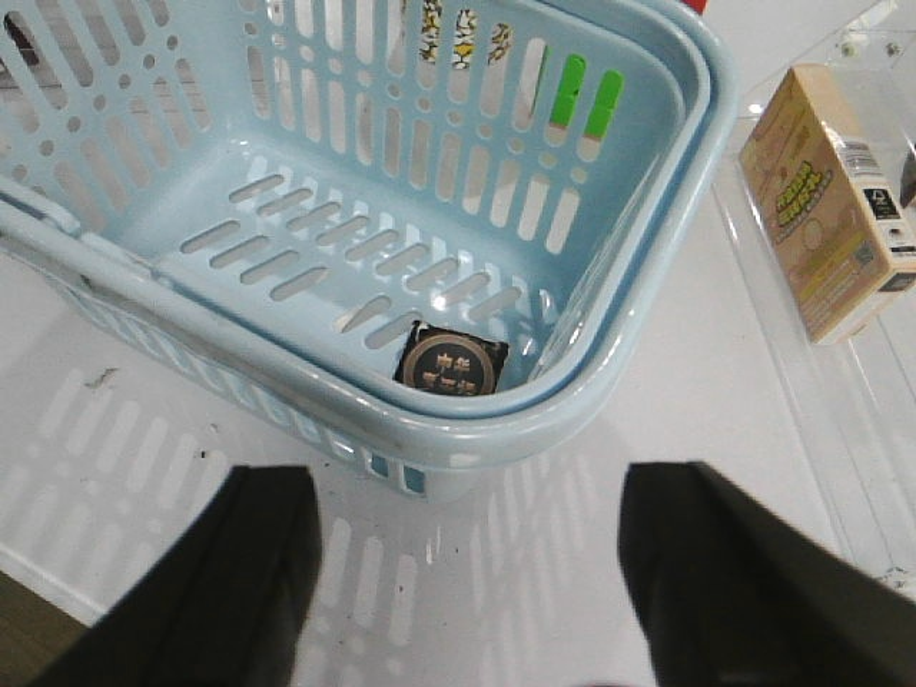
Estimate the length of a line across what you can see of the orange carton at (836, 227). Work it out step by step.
Actual span ≈ 15.7 cm
Edges: (777, 89), (874, 314)
Span in pixels = sqrt((874 - 777)^2 + (314 - 89)^2) = 245 px
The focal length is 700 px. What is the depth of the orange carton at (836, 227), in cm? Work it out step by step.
Distance from the camera = focal length * actual span / span in pixels = 700 * 15.7 / 245 = 44.9 cm
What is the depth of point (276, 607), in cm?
8.5
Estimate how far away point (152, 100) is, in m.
0.405
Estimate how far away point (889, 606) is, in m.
0.072
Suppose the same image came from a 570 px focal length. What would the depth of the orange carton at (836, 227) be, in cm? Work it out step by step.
Distance from the camera = focal length * actual span / span in pixels = 570 * 15.7 / 245 = 36.5 cm
